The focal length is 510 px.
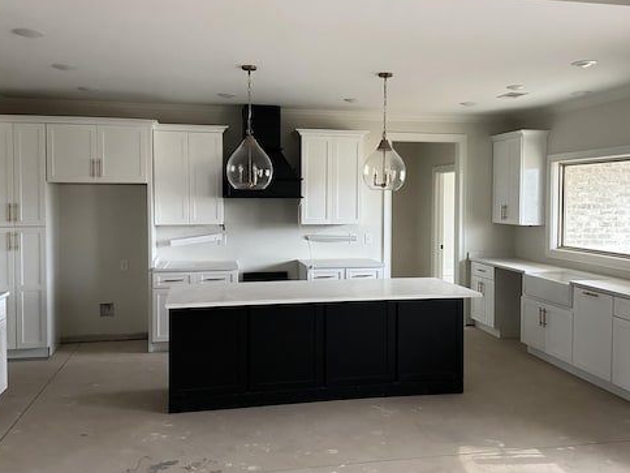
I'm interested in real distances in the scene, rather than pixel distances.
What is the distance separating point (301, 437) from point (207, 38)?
8.71ft

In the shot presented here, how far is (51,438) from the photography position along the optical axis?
345 centimetres

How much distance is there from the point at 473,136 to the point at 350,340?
11.5ft

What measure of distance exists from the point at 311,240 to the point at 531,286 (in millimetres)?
2435

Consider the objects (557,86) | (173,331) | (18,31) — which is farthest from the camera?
(557,86)

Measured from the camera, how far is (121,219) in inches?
225

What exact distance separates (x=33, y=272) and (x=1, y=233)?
47 centimetres

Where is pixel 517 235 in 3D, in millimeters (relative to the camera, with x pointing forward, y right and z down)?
(6390, 2522, -21)

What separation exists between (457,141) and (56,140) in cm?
449

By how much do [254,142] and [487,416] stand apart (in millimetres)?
2629

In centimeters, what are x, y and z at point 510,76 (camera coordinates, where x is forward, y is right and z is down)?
(416, 161, -132)

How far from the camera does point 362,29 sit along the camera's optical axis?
2970mm

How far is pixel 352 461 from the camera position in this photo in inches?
124

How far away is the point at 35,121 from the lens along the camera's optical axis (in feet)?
16.3

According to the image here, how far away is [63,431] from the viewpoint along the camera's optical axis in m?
3.55

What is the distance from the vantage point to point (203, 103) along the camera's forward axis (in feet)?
18.3

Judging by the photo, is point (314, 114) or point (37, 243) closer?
point (37, 243)

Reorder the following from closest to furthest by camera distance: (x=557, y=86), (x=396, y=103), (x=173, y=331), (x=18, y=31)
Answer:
(x=18, y=31)
(x=173, y=331)
(x=557, y=86)
(x=396, y=103)

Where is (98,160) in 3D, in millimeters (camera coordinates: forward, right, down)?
(5134, -2171, -760)

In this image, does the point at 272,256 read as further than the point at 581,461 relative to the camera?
Yes

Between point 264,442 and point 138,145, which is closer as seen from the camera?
point 264,442

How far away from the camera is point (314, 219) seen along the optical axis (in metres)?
5.77

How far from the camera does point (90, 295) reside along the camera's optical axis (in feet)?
18.8
